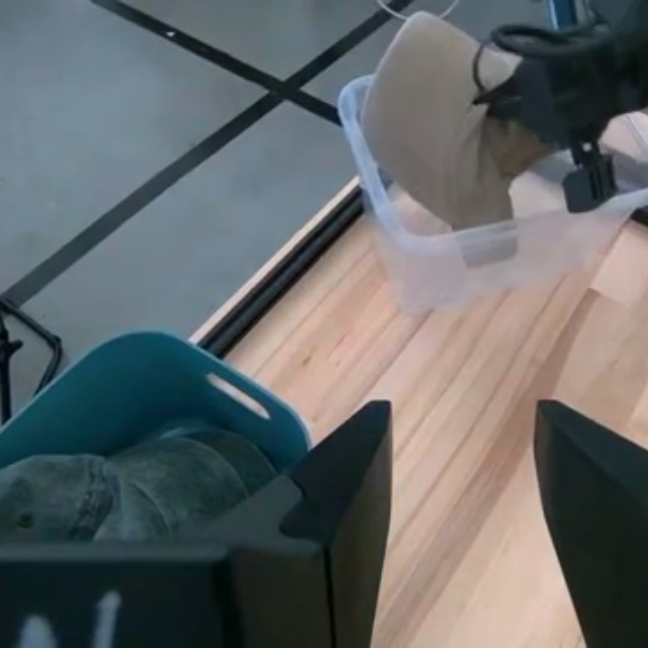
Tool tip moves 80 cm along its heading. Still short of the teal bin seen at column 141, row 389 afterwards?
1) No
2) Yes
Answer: 1)
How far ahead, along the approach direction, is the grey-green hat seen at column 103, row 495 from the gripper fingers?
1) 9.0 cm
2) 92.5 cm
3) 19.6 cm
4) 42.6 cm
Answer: 3)
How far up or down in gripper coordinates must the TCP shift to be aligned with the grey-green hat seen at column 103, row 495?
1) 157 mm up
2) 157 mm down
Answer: 2)
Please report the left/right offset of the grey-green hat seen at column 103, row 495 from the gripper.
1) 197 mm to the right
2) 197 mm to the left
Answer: 2)
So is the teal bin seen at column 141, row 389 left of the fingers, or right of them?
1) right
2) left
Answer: 2)
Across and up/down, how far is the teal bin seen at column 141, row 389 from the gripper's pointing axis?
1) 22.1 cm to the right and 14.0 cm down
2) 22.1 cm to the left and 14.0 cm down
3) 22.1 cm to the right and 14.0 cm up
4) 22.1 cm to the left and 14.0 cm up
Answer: 2)
